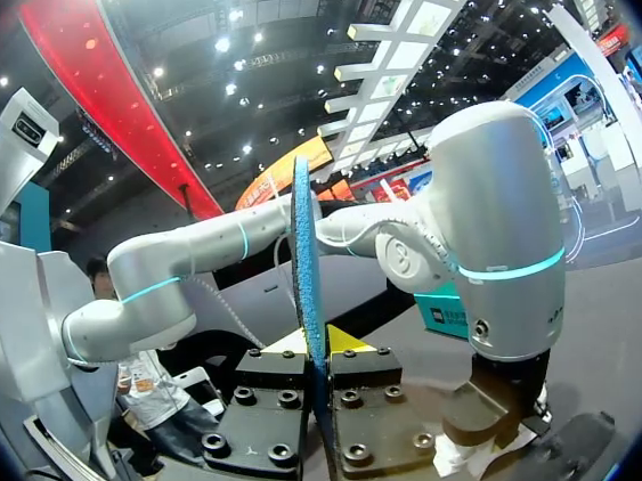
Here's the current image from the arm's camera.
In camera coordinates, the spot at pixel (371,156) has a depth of 7600 mm.
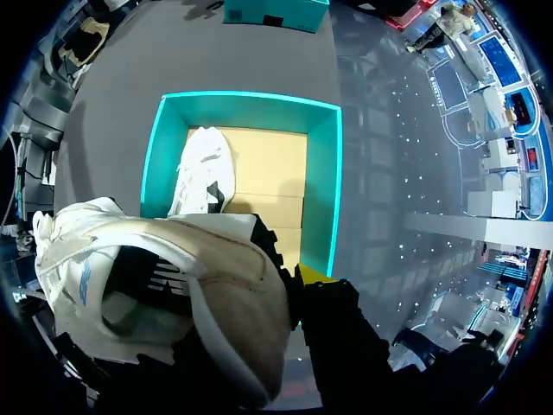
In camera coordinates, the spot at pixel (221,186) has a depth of 317 mm.
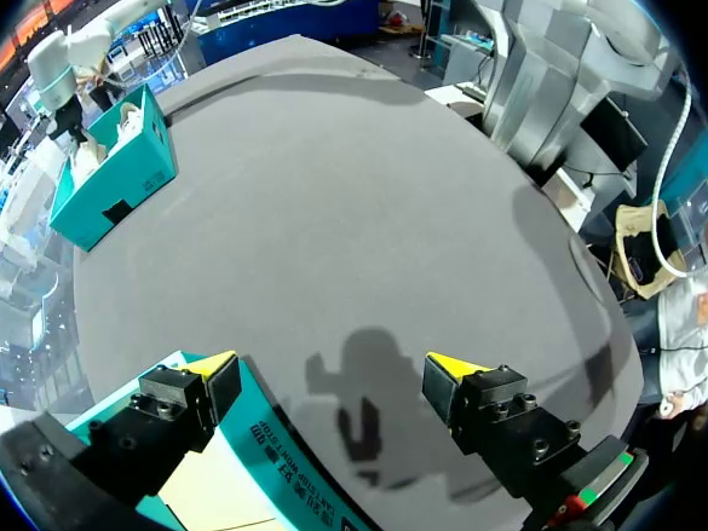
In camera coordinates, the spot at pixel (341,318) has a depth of 319 mm.
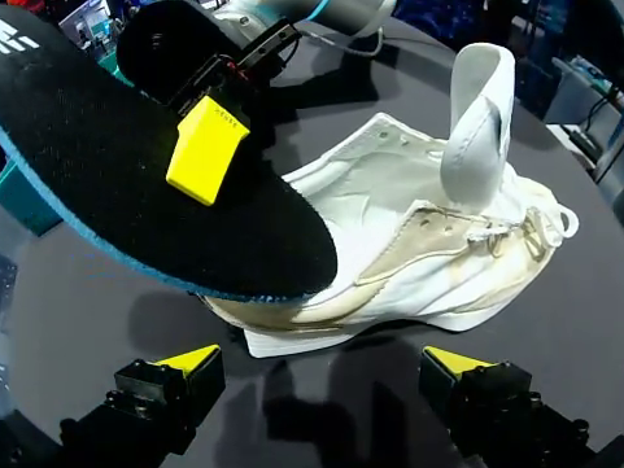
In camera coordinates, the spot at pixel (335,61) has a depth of 433 mm.
